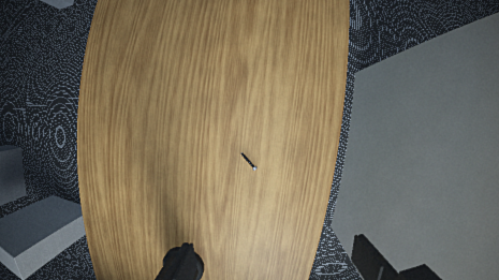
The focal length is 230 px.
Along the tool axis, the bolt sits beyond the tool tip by 27 cm.
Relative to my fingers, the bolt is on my left.
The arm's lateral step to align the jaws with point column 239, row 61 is 4 cm left.
